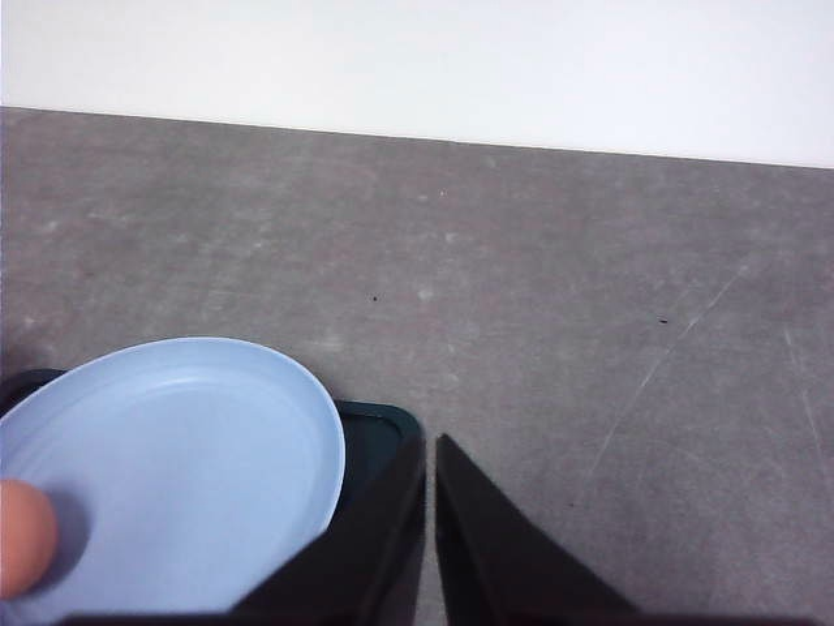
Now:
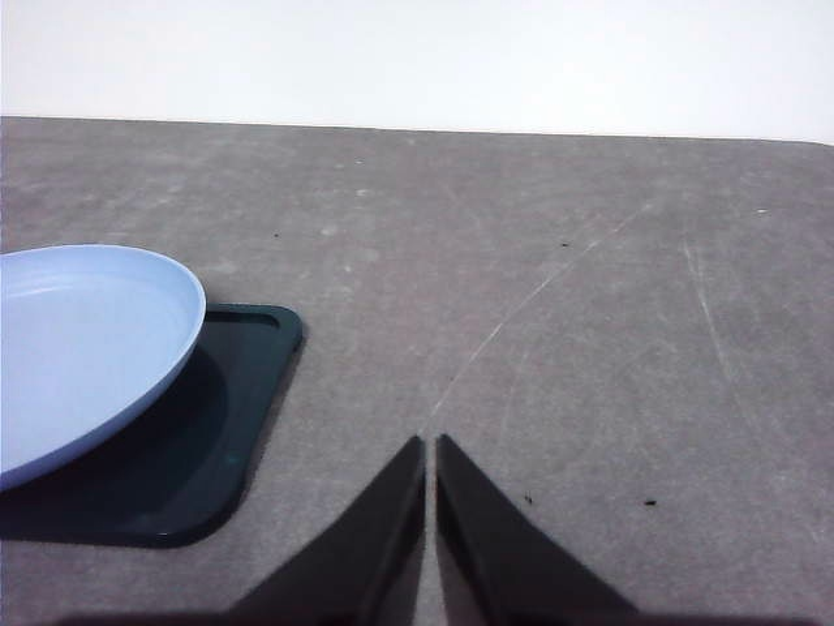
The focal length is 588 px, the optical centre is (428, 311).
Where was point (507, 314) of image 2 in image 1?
[616, 419]
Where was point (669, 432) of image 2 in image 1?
[784, 582]
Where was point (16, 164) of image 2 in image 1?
[99, 186]
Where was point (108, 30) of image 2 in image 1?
[182, 31]
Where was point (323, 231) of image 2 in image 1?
[420, 294]
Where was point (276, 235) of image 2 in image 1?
[375, 298]
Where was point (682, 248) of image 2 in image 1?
[782, 330]
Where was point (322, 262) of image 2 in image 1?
[425, 338]
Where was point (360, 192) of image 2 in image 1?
[449, 237]
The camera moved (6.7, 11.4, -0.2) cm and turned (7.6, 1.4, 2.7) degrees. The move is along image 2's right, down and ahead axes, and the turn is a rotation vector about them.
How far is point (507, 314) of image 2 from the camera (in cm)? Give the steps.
In image 1: (616, 419)
Lens distortion: small
With the camera's turn undone = (616, 419) rotated by (-7.6, -1.4, -2.7) degrees = (613, 492)
Parallax in y = 492 − 314 = 178 px
Pixels from centre = 492 − 311 = 181 px
Depth = (focal length × move down − pixels from centre × move ahead) ÷ parallax = (588 × 11.4 − 181 × (-0.2)) ÷ 178 = (6703.2 − (-36.2)) ÷ 178 = 6739.4 ÷ 178 = 37.9 cm
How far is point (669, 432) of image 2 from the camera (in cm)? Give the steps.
In image 1: (784, 582)
Lens distortion: small
With the camera's turn undone = (784, 582) rotated by (-7.6, -1.4, -2.7) degrees = (804, 660)
Parallax in y = 660 − 432 = 228 px
Pixels from centre = 660 − 311 = 349 px
Depth = (focal length × move down − pixels from centre × move ahead) ÷ parallax = (588 × 11.4 − 349 × (-0.2)) ÷ 228 = (6703.2 − (-69.8)) ÷ 228 = 6773 ÷ 228 = 29.7 cm
